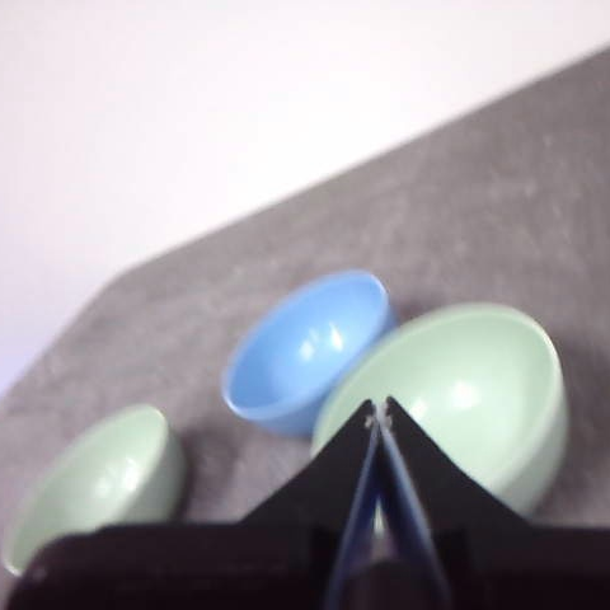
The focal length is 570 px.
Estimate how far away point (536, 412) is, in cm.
29.8
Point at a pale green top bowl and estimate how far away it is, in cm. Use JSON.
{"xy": [473, 369], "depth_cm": 34.3}
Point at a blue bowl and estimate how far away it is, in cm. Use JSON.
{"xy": [291, 359], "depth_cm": 46.2}
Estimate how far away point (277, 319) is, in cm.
46.0
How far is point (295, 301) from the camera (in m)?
0.46
